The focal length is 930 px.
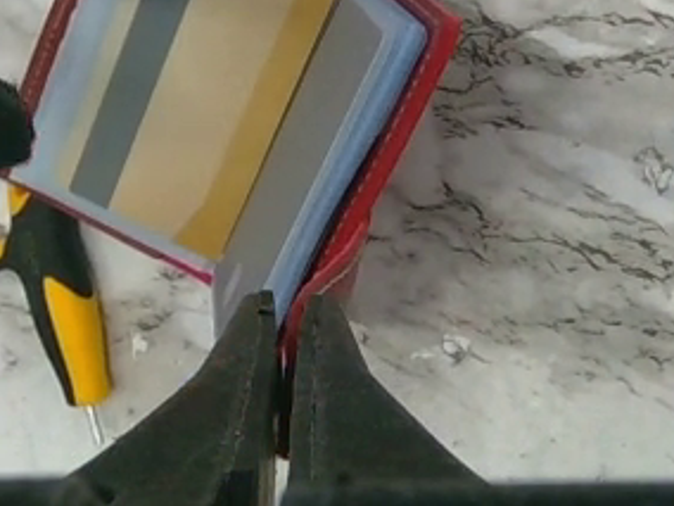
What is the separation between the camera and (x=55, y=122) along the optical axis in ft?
0.866

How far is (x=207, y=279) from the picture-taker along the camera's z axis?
0.271m

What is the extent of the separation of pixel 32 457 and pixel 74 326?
0.061m

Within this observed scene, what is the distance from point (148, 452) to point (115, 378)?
21.8cm

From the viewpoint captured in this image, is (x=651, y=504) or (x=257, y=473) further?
(x=257, y=473)

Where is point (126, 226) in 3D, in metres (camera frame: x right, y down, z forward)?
(-0.060, -0.008, 0.267)

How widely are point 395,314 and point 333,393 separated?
15.4 cm

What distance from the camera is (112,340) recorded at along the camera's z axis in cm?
29.4

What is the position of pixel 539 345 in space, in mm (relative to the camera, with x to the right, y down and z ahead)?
(52, 24, 241)

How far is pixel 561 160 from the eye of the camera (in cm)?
23.1

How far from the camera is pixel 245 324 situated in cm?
12.9

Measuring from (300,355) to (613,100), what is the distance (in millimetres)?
138

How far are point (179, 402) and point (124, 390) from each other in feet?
0.666

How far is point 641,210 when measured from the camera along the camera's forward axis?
0.739 ft

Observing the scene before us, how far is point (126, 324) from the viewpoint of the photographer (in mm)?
291

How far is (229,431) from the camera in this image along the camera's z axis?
91 millimetres

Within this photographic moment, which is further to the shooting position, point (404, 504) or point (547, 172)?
point (547, 172)

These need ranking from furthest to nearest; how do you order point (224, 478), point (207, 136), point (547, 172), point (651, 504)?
point (207, 136), point (547, 172), point (224, 478), point (651, 504)

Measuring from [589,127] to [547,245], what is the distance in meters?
0.032

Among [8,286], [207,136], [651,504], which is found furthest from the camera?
[8,286]

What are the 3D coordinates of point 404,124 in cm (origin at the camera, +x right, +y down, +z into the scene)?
(1.3, -2.4, 17.5)

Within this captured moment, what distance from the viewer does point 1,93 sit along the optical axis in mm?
156
